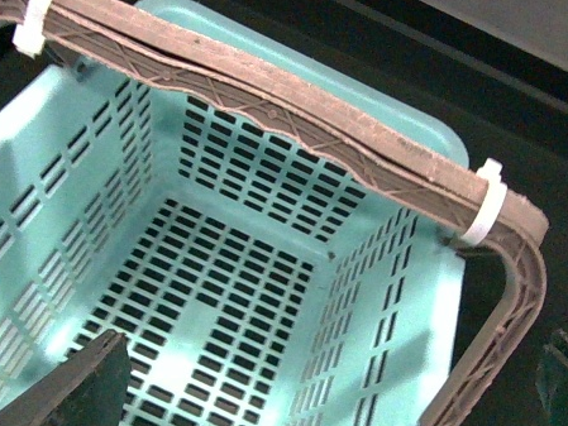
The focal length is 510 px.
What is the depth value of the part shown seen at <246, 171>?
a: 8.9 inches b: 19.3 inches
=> b: 19.3 inches
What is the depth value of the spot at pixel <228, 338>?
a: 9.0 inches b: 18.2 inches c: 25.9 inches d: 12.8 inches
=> b: 18.2 inches
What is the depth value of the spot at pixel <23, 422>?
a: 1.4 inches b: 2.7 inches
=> b: 2.7 inches
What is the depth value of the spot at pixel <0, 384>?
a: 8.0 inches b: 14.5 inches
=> b: 14.5 inches
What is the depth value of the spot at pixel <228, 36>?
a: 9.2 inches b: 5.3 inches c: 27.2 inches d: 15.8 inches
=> d: 15.8 inches
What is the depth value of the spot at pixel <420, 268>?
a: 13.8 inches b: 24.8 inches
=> a: 13.8 inches
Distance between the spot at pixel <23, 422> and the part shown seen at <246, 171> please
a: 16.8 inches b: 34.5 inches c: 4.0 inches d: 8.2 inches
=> a: 16.8 inches
